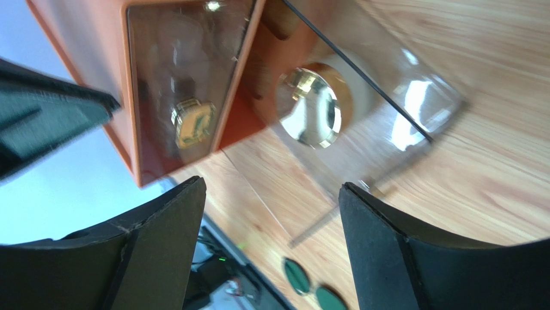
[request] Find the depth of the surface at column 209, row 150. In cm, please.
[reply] 25.6 cm
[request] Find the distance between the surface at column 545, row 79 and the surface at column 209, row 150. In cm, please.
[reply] 22.9 cm
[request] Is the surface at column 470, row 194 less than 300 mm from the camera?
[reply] Yes
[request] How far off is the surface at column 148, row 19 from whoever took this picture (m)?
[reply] 0.118 m
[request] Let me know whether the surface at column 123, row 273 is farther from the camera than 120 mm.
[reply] No
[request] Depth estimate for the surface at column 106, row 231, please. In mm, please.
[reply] 79 mm
